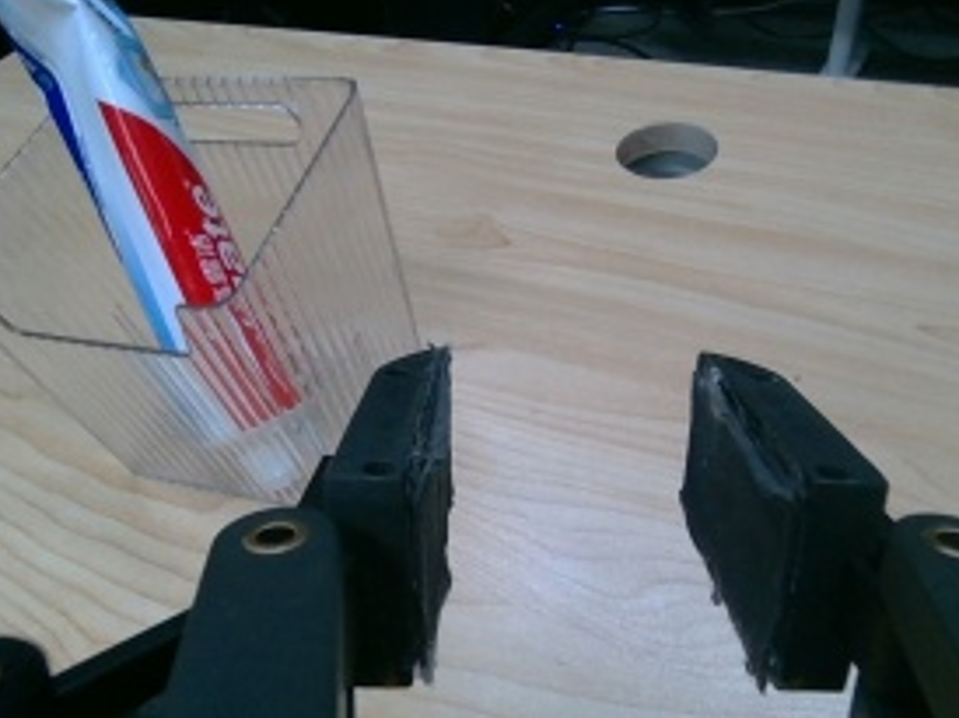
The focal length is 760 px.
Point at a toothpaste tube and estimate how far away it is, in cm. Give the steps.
Location: (75, 36)
Opposite edges: (101, 205), (195, 158)
Size in pixels = √((195 - 101)² + (205 - 158)²) = 105 px
Real size ≈ 3.2 cm
Depth = focal length × real size / size in pixels = 760 × 3.2 / 105 = 23.2 cm
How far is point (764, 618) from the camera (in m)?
0.080
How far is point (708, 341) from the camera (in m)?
0.293
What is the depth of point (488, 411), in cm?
28.7
